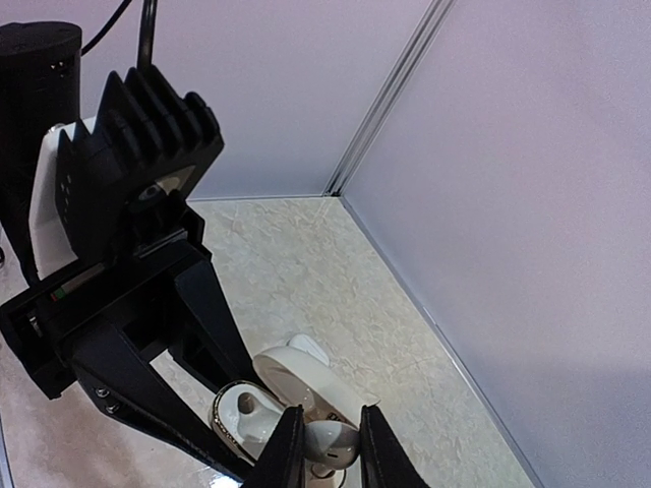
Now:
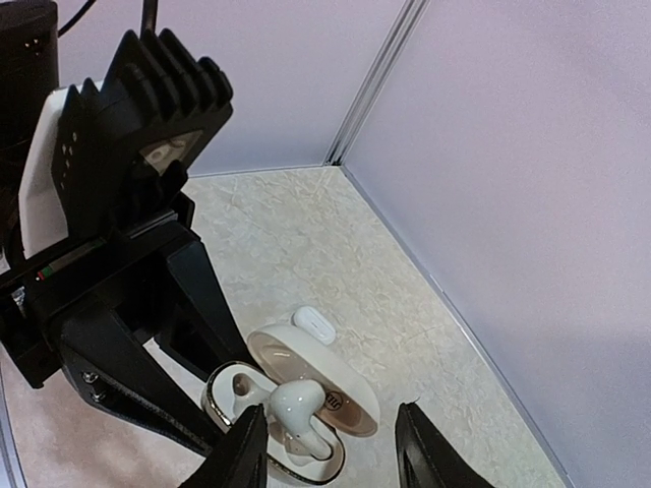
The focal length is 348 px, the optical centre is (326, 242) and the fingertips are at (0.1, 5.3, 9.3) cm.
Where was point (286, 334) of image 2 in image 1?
[288, 358]
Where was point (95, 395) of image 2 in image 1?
[108, 407]
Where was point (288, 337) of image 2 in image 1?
[290, 360]
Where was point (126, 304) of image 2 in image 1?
[137, 321]
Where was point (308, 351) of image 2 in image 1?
[309, 375]
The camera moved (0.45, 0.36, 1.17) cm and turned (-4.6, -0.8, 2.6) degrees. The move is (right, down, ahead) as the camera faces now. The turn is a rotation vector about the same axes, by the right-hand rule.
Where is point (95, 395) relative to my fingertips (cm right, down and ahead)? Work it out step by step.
Same point in image 1: (108, 407)
Lens distortion: too large to triangulate
Estimated depth: about 10.8 cm
Right of the camera: about -9.3 cm
Down from the camera: about 6.1 cm
From the fingertips = (right, down, depth) - fingertips = (-9.3, 6.1, 10.8) - (0.1, 5.3, 9.3) = (-9.4, 0.8, 1.5) cm
Between the fingers? no
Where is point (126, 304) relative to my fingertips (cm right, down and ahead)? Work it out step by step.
Same point in image 1: (137, 321)
Lens distortion: too large to triangulate
Estimated depth: about 12.6 cm
Right of the camera: about -8.3 cm
Down from the camera: about 2.6 cm
From the fingertips = (right, down, depth) - fingertips = (-8.3, 2.6, 12.6) - (0.1, 5.3, 9.3) = (-8.4, -2.7, 3.3) cm
Between the fingers? no
